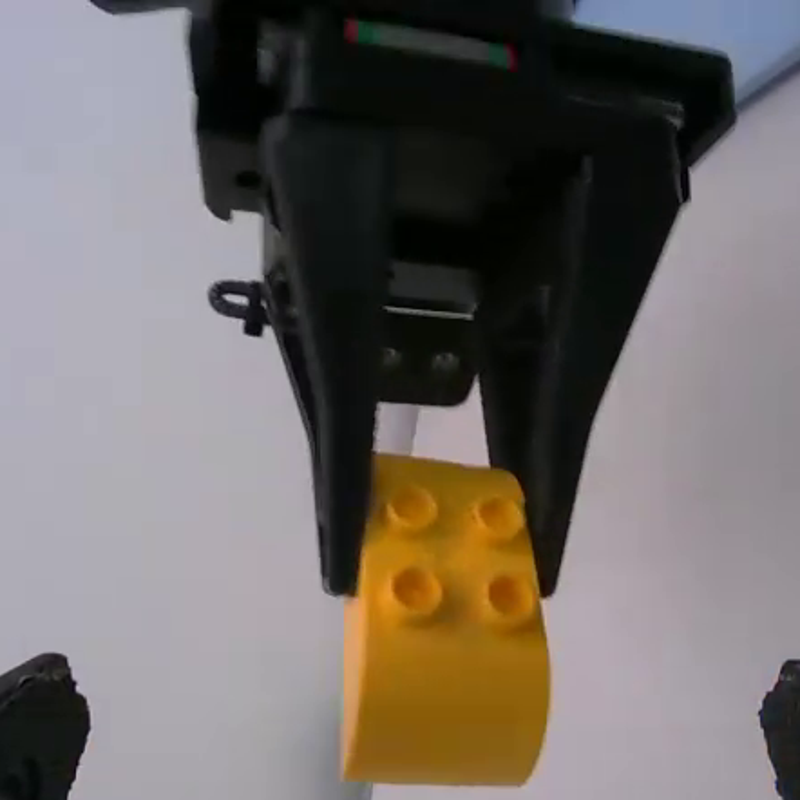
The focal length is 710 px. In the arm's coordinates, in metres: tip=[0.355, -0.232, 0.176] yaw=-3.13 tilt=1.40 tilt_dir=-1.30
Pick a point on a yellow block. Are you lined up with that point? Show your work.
Yellow block: at (447, 668)
Where the gripper would land, going straight down: (540, 733)
Error right in the image ≈ -0.004 m
Error up in the image ≈ 0.008 m
Image right, in the arm's axes = (cos(yaw), sin(yaw)) = (cos(-3.13), sin(-3.13)) = (-1.000, -0.012)
Image up, in the arm's axes = (-sin(yaw), cos(yaw)) = (0.012, -1.000)
Move = error right × image right + error up × image up = -0.004 × (-1.000, -0.012) + 0.008 × (0.012, -1.000) = (0.004, -0.008) m
New position = tip + move = (0.355, -0.232) + (0.004, -0.008) = (0.359, -0.240) m
Length of the move = √(0.004² + (-0.008)²) = 0.009 m
Lined up (within 0.02 m)? 0.009 < 0.02, so yes
